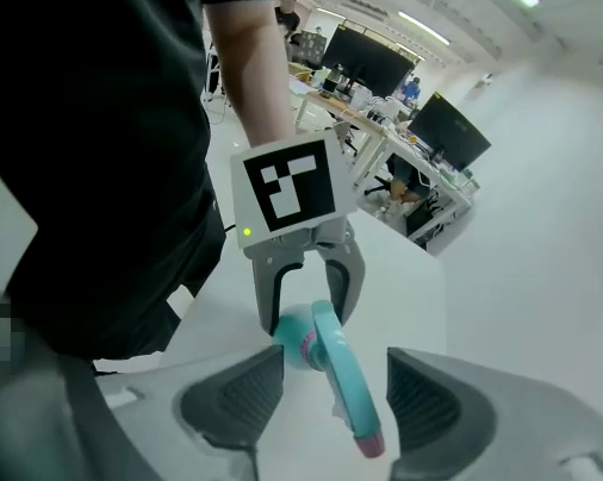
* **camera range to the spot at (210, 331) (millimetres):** 263
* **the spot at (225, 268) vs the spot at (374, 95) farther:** spot at (374, 95)
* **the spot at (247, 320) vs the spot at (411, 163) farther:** spot at (411, 163)
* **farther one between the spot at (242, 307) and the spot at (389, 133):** spot at (389, 133)
